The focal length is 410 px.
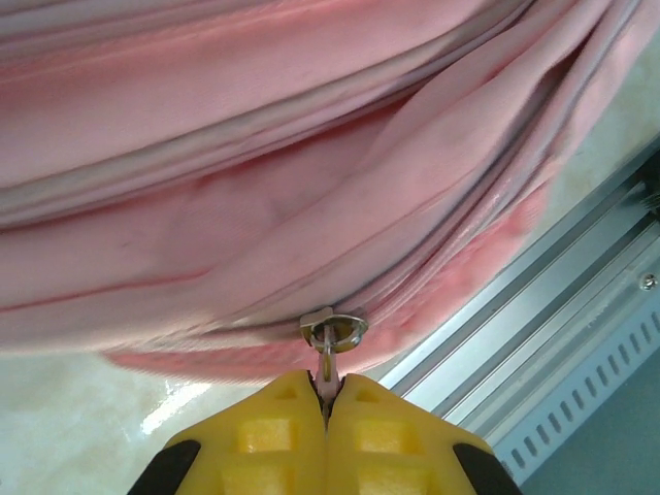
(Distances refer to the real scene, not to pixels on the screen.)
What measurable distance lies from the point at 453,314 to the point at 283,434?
165 millimetres

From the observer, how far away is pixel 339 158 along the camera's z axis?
0.554 feet

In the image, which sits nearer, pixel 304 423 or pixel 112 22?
pixel 304 423

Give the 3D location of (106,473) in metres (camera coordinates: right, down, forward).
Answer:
(-0.095, 0.098, 0.176)

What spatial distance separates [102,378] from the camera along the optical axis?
0.169 metres

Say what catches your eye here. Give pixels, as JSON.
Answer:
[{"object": "slider", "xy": [333, 330]}]

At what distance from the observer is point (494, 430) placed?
0.241 m

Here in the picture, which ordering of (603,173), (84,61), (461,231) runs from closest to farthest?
1. (84,61)
2. (461,231)
3. (603,173)

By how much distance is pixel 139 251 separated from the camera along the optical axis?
0.501ft

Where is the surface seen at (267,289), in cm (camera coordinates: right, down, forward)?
(-1.9, 1.3, 14.2)

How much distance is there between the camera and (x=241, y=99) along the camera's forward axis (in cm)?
15.3

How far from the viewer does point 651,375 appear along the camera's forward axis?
27.9cm

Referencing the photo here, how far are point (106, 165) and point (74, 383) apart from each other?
0.300 ft

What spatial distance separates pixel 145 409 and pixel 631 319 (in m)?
0.294

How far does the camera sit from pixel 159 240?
0.155 metres

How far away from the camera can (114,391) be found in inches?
6.75

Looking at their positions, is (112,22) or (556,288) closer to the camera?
(112,22)

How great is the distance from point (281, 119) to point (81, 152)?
7.3 cm
